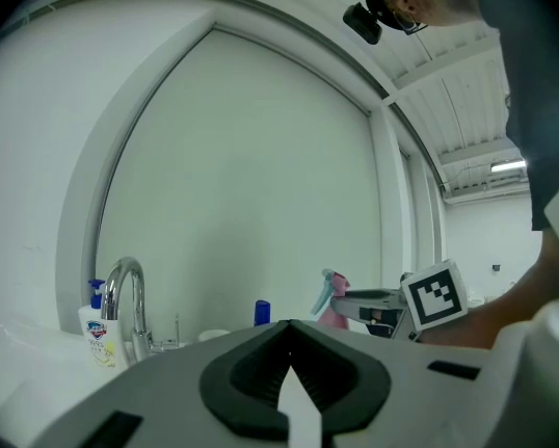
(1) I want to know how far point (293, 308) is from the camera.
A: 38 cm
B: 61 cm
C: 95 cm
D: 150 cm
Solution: B
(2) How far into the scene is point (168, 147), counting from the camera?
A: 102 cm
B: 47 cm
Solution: B
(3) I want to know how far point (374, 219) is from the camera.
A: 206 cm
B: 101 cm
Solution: B
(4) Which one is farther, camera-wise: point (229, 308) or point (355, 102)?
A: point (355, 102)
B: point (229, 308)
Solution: A
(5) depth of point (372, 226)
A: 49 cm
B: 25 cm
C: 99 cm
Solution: C
